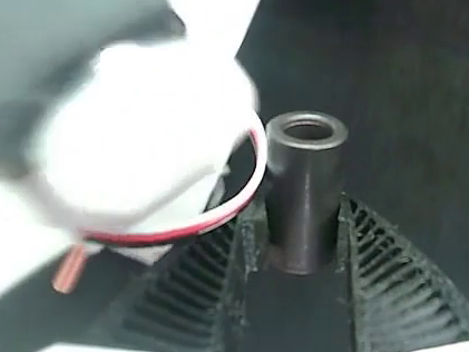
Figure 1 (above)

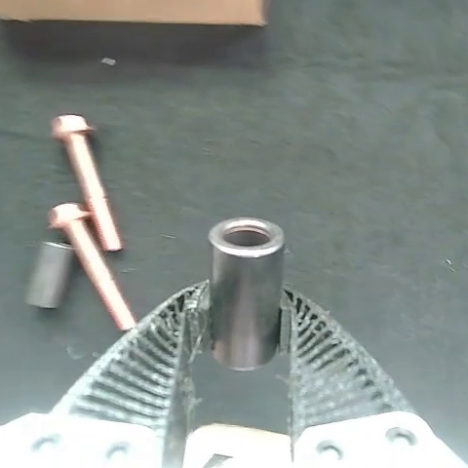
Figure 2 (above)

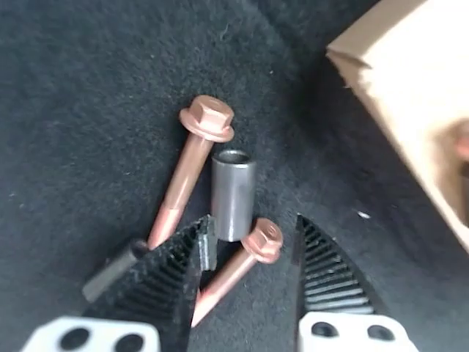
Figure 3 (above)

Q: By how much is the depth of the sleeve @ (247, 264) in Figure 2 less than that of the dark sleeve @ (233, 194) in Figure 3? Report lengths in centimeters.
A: 3.0
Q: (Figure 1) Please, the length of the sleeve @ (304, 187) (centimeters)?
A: 4.2
